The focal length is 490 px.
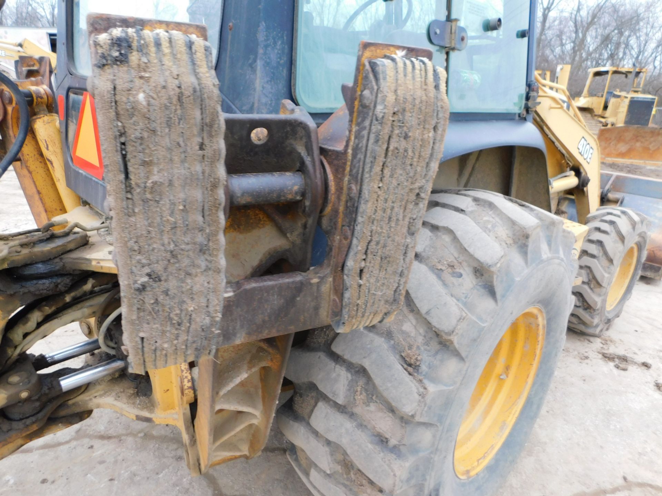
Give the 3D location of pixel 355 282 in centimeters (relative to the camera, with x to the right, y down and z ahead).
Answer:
(5, 7, 95)

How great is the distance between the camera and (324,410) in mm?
1397

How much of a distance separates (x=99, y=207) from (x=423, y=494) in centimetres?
135

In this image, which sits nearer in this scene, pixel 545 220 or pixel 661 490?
pixel 545 220

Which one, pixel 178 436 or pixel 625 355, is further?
pixel 625 355

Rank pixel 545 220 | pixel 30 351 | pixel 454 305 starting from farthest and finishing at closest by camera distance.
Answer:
pixel 30 351 > pixel 545 220 > pixel 454 305

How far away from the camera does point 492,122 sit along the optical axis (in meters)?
2.02

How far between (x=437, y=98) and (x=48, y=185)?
1825 mm

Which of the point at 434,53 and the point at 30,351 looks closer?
the point at 434,53

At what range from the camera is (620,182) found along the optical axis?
4441 millimetres

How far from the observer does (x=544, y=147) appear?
2.23 metres

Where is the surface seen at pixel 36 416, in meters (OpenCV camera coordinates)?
(-0.92, 0.53, 1.53)

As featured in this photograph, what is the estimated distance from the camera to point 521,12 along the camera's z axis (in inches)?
82.0

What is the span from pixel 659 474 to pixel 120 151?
2.62 meters

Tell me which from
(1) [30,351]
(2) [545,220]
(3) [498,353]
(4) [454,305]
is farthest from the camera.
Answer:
(1) [30,351]

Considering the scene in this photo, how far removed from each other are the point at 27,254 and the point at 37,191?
97 centimetres

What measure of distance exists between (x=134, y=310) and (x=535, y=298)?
1278 mm

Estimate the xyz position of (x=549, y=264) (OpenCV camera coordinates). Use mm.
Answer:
(700, 53, 1575)

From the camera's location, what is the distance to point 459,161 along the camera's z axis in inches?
79.3

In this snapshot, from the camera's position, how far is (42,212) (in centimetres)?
209

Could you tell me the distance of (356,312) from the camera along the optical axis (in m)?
0.99

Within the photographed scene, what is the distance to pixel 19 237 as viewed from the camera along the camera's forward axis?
132 cm

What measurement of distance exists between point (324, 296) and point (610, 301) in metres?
3.26
